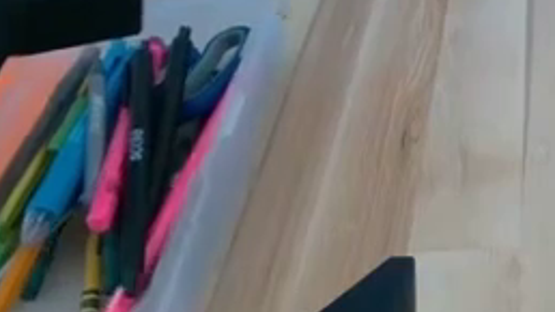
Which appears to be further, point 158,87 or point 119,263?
point 158,87

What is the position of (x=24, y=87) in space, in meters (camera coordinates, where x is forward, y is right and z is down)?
(0.396, -0.126, -0.035)

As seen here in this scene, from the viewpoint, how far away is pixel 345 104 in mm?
346

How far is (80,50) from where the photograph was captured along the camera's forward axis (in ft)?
1.39

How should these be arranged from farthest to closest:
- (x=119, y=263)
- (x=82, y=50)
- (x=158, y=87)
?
(x=82, y=50) → (x=158, y=87) → (x=119, y=263)

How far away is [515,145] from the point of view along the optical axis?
0.29 metres

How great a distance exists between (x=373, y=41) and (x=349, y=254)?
0.14m

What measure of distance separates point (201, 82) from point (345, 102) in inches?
2.88

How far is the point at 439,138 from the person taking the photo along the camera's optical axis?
0.31 m

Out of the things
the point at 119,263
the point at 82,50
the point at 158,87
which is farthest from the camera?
the point at 82,50

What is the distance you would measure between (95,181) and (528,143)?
0.605 ft

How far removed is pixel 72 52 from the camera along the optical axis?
0.42m

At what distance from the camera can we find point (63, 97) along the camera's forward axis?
15.24 inches

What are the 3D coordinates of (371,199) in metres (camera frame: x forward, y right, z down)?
(0.295, 0.040, 0.018)

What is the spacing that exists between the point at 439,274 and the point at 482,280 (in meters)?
0.02

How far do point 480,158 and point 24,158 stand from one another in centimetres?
21.9

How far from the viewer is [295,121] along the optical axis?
1.147 feet

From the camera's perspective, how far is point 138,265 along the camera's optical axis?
0.945ft

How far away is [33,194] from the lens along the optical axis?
1.111ft

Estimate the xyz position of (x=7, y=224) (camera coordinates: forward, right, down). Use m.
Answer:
(0.333, -0.114, 0.030)

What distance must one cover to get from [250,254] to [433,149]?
0.09 m

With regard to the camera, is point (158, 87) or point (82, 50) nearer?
point (158, 87)
